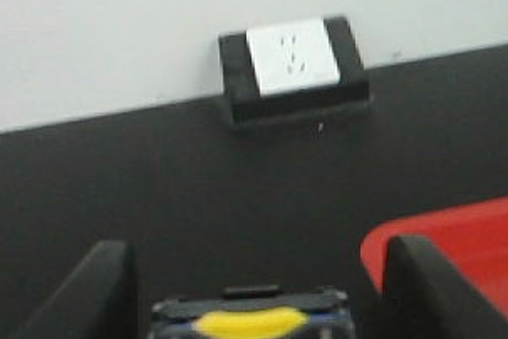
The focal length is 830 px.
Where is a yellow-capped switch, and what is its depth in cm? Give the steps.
Pixel: (270, 324)
Opposite edges: (195, 330), (302, 324)
Apparent size = √((302 - 195)² + (330 - 324)²) = 107 px
Physical size ≈ 1.4 cm
Distance from the camera = focal length × physical size / apparent size = 830 × 1.4 / 107 = 10.9 cm
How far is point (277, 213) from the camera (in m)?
0.694
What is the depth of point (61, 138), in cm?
88.2
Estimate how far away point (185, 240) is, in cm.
67.1
